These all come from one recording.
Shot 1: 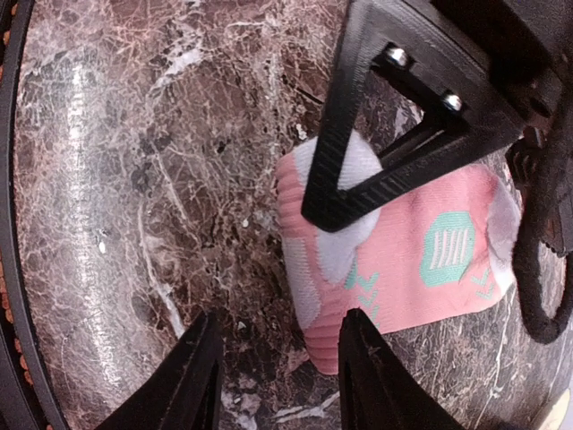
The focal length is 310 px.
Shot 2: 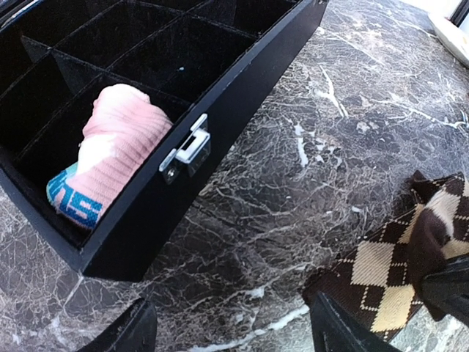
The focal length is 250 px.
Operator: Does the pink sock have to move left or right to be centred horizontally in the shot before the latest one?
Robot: Left
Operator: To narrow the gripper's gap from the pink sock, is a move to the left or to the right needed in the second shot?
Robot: Left
